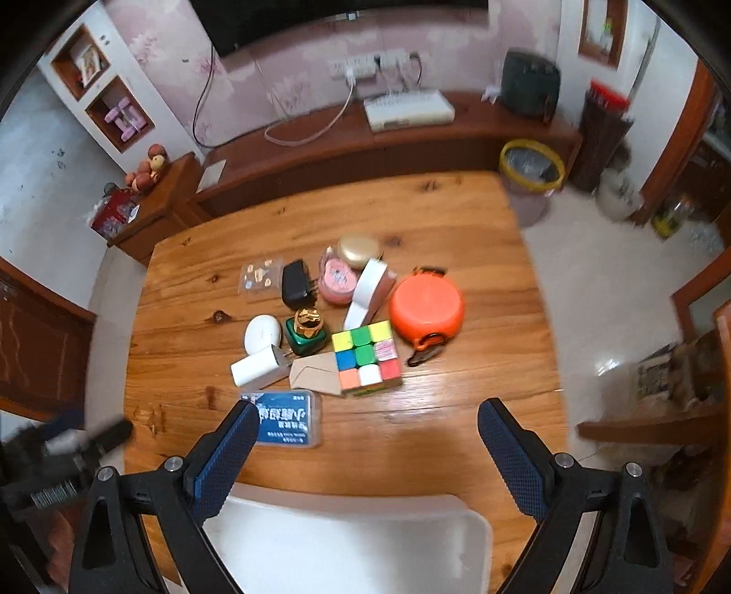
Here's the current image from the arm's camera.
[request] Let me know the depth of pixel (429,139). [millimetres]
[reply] Pixel (429,139) sits about 840 mm away.
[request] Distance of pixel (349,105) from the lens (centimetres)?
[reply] Close to 97.4 cm.
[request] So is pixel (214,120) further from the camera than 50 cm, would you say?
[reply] yes
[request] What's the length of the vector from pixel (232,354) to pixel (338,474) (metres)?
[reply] Roughly 0.196 m.
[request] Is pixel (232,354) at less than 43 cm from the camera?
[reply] yes
